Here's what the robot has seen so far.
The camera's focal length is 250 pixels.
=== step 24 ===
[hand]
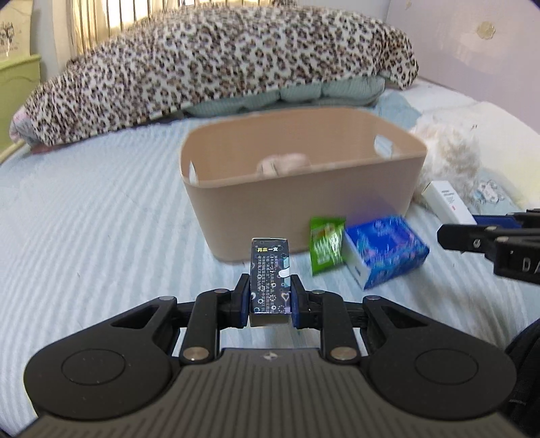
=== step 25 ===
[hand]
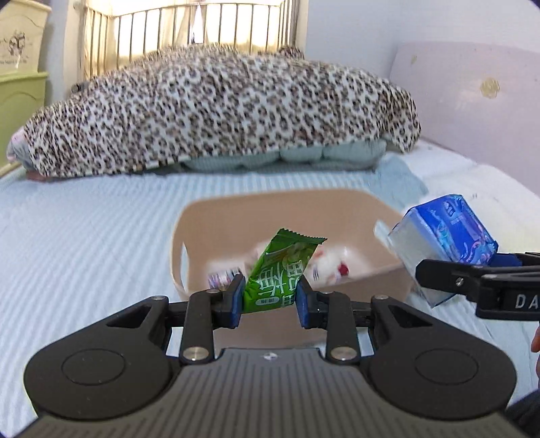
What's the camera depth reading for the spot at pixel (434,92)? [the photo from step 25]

93.6 centimetres

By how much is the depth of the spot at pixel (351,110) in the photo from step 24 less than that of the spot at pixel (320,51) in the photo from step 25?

77.4 centimetres

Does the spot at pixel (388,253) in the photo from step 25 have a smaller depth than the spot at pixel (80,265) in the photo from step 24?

nope

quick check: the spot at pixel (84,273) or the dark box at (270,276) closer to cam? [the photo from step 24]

the dark box at (270,276)

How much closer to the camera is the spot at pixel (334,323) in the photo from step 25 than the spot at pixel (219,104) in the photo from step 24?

62.9 centimetres

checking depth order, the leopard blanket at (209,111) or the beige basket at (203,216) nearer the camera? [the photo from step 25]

the beige basket

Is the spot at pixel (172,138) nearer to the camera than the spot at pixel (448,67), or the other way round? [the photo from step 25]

the spot at pixel (172,138)

